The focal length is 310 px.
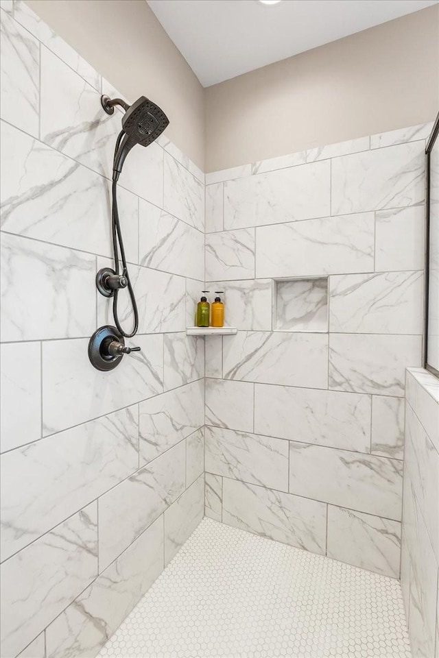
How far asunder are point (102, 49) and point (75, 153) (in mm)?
429

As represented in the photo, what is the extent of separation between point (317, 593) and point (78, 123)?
76.8 inches

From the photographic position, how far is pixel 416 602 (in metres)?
0.98

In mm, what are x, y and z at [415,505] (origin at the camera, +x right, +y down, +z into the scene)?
(660, 595, 1042)

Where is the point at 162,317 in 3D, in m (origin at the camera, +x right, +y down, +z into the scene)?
(-0.25, -0.05, 1.36)

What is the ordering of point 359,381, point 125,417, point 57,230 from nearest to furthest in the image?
1. point 57,230
2. point 125,417
3. point 359,381

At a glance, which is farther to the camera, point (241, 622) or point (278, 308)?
point (278, 308)

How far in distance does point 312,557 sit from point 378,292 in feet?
4.21

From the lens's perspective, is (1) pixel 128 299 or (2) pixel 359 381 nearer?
(1) pixel 128 299

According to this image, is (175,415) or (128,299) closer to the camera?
(128,299)

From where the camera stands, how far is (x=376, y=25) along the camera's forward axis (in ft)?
4.40

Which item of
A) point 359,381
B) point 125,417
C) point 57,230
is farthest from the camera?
point 359,381

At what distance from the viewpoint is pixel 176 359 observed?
1.46 m

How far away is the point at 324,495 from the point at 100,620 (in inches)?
39.9

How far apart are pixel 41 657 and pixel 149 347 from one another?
0.94 metres

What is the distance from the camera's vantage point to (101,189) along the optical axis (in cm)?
103

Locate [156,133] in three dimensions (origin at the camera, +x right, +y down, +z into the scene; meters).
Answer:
(-0.21, -0.66, 1.03)

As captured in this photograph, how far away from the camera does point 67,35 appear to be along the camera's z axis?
91cm

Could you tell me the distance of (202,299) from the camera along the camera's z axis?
5.25 ft

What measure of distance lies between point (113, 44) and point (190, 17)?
1.58ft

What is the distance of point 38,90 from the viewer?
2.69ft

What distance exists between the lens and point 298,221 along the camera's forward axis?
150cm

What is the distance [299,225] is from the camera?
4.90 feet
